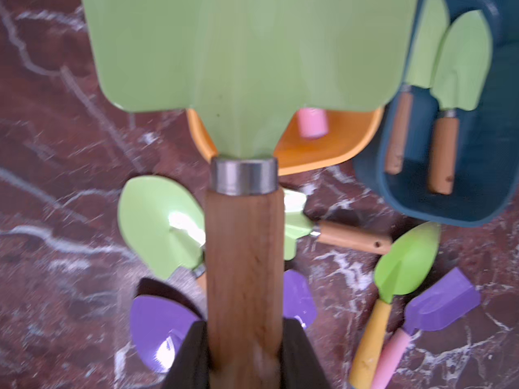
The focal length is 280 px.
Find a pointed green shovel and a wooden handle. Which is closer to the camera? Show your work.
Pointed green shovel: at (466, 48), depth ≈ 30.6 cm
Wooden handle: at (240, 301), depth ≈ 6.6 cm
Compare the depths: 6.6 < 30.6
Answer: wooden handle
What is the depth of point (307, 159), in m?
0.24
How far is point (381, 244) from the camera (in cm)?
29.9
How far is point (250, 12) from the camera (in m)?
0.06
